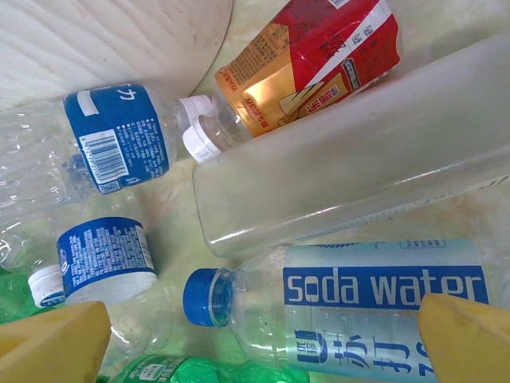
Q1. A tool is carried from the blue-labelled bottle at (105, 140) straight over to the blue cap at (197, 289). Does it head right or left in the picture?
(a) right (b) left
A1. (a) right

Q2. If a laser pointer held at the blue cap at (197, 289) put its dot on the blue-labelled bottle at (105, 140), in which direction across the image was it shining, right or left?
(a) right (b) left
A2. (b) left

